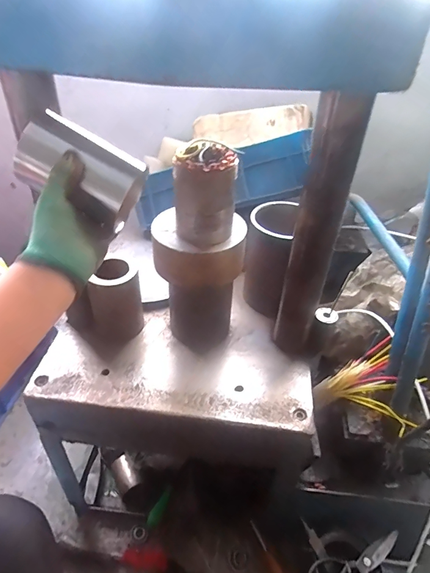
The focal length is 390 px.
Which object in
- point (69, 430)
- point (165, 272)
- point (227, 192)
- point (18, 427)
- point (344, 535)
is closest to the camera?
point (227, 192)

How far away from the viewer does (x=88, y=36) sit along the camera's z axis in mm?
370

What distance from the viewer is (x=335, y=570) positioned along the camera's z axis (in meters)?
0.70

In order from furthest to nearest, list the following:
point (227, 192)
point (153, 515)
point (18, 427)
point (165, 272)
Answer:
point (18, 427) > point (153, 515) > point (165, 272) > point (227, 192)

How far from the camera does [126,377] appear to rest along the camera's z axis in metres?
0.64

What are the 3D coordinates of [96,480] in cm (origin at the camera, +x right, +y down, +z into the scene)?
(-27.4, 44.9, 90.0)

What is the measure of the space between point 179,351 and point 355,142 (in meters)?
0.43

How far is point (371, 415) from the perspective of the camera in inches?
27.48

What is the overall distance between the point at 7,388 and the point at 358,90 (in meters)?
1.09

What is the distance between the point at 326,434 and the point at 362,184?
27.12 inches

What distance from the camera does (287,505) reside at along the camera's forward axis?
836 mm

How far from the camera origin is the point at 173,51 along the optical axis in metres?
0.38

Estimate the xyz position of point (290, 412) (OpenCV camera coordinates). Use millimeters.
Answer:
(118, 197, 606)

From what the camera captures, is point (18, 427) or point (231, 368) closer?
point (231, 368)

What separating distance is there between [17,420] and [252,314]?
28.72 inches

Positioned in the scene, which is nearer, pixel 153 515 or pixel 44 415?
pixel 44 415

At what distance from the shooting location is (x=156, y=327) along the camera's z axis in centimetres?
72.9

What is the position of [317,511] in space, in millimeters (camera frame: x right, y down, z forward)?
(213, 466, 805)

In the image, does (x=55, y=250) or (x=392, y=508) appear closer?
(x=55, y=250)

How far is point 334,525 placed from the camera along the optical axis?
0.78 metres

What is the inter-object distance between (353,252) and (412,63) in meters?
0.62

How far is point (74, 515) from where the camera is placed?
0.87m

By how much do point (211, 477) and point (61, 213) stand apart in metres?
0.70
